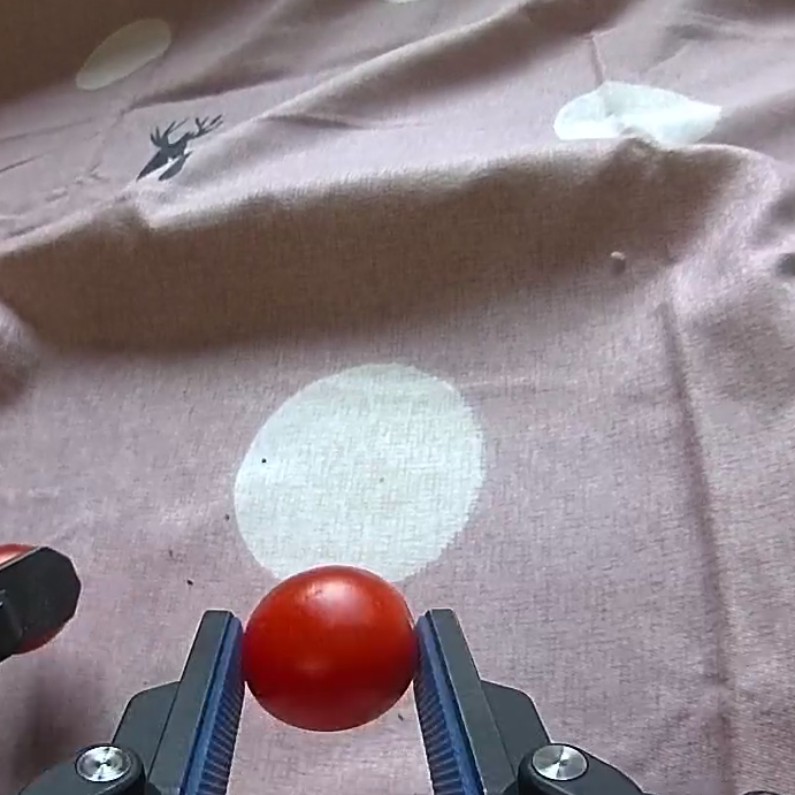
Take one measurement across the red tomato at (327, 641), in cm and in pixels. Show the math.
Physical size ≈ 2.8 cm
Opposite edges: (319, 568), (339, 731)
Size in the image = √((339 - 319)² + (731 - 568)²) = 164 px
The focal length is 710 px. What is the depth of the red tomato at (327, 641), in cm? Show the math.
Distance from the camera = focal length · physical size / size in the image = 710 · 2.8 / 164 = 12.1 cm
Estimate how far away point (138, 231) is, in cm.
22.8
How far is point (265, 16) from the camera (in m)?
0.331
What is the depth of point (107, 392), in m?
0.235
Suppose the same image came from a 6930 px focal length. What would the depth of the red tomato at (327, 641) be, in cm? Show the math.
Distance from the camera = focal length · physical size / size in the image = 6930 · 2.8 / 164 = 118.3 cm
